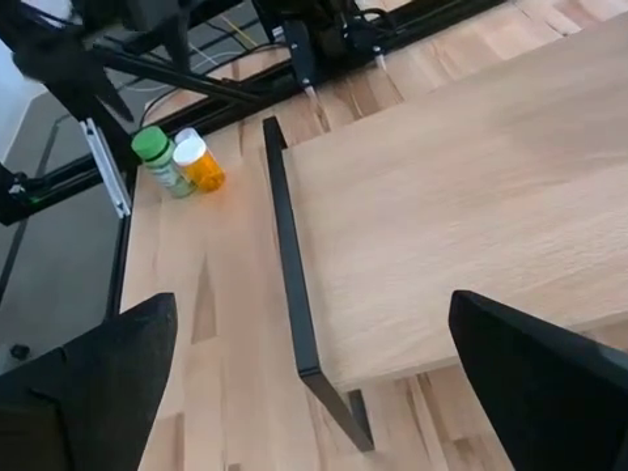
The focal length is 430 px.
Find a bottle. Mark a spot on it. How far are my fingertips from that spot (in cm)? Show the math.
Where the fingertips would meet: at (320, 308), depth: about 10.9 cm
Bottle: at (153, 145), depth: about 54.6 cm
Ahead = object depth - fingertip depth = 54.6 - 10.9 = 43.7 cm
Right of the fingertips: about -17.2 cm
Down from the fingertips: about -13.5 cm
Total distance = sqrt(ahead^2 + right^2 + down^2) = sqrt(43.7^2 + (-17.2)^2 + (-13.5)^2) = 48.9 cm
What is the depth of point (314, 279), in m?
0.262
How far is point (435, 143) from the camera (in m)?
0.286
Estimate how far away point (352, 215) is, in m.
0.279
